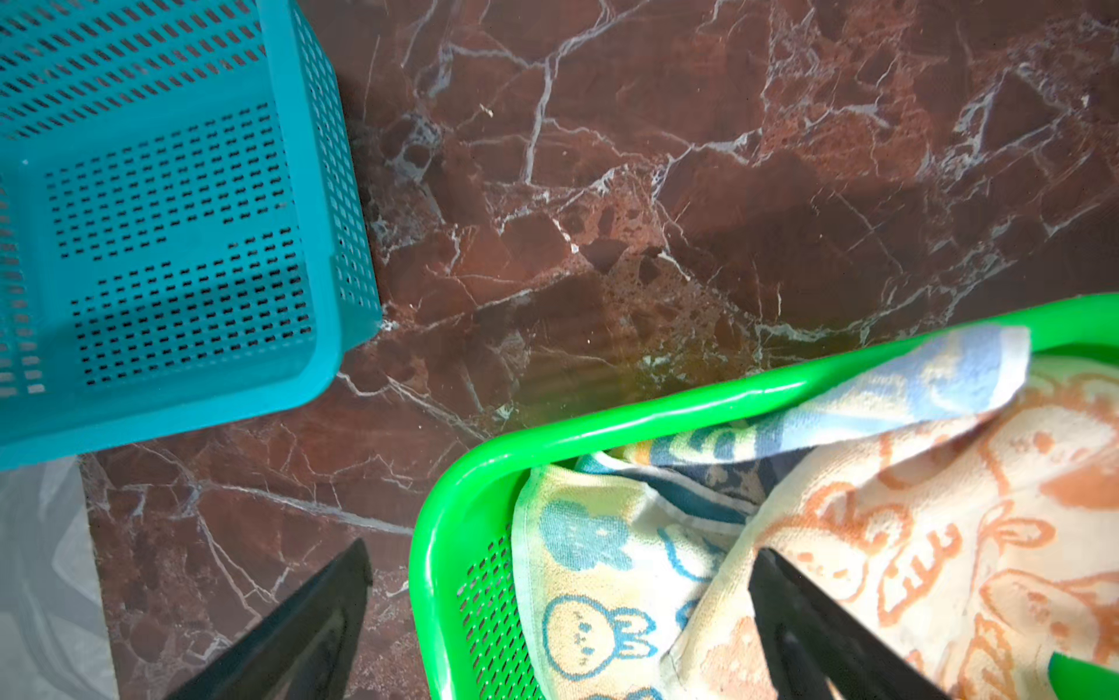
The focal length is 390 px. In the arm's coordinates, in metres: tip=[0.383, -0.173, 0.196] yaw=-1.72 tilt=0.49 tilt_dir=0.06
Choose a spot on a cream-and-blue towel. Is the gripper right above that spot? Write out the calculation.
Cream-and-blue towel: pixel (627, 528)
Spot straight below the gripper: (582, 427)
Offset right in the picture ~ 0.027 m
Offset up in the picture ~ -0.040 m
Picture right, in the arm's axes = (cos(yaw), sin(yaw)) = (cos(-1.72), sin(-1.72)) = (-0.149, -0.989)
Picture up, in the arm's axes = (-sin(yaw), cos(yaw)) = (0.989, -0.149)
Move = offset right * picture right + offset up * picture up = 0.027 * (-0.149, -0.989) + (-0.040) * (0.989, -0.149) = (-0.044, -0.021) m
Goal = tip + move = (0.383, -0.173) + (-0.044, -0.021) = (0.339, -0.194) m
Distance to move = sqrt((-0.044)**2 + (-0.021)**2) = 0.049 m
Lined up (within 0.02 m)? 0.049 >= 0.02, so no
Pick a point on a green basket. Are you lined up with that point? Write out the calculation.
Green basket: pixel (460, 574)
Spot straight below the gripper: (582, 427)
Offset right in the picture ~ -0.060 m
Offset up in the picture ~ -0.057 m
Picture right, in the arm's axes = (cos(yaw), sin(yaw)) = (cos(-1.72), sin(-1.72)) = (-0.149, -0.989)
Picture up, in the arm's axes = (-sin(yaw), cos(yaw)) = (0.989, -0.149)
Move = offset right * picture right + offset up * picture up = -0.060 * (-0.149, -0.989) + (-0.057) * (0.989, -0.149) = (-0.047, 0.068) m
Goal = tip + move = (0.383, -0.173) + (-0.047, 0.068) = (0.336, -0.105) m
Distance to move = sqrt((-0.047)**2 + 0.068**2) = 0.083 m
Lined up (within 0.02 m)? 0.083 >= 0.02, so no
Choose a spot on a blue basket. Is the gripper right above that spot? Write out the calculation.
Blue basket: pixel (188, 295)
Spot straight below the gripper: (582, 427)
Offset right in the picture ~ -0.314 m
Offset up in the picture ~ 0.094 m
Picture right, in the arm's axes = (cos(yaw), sin(yaw)) = (cos(-1.72), sin(-1.72)) = (-0.149, -0.989)
Picture up, in the arm's axes = (-sin(yaw), cos(yaw)) = (0.989, -0.149)
Move = offset right * picture right + offset up * picture up = -0.314 * (-0.149, -0.989) + 0.094 * (0.989, -0.149) = (0.140, 0.297) m
Goal = tip + move = (0.383, -0.173) + (0.140, 0.297) = (0.523, 0.124) m
Distance to move = sqrt(0.140**2 + 0.297**2) = 0.328 m
Lined up (within 0.02 m)? 0.328 >= 0.02, so no
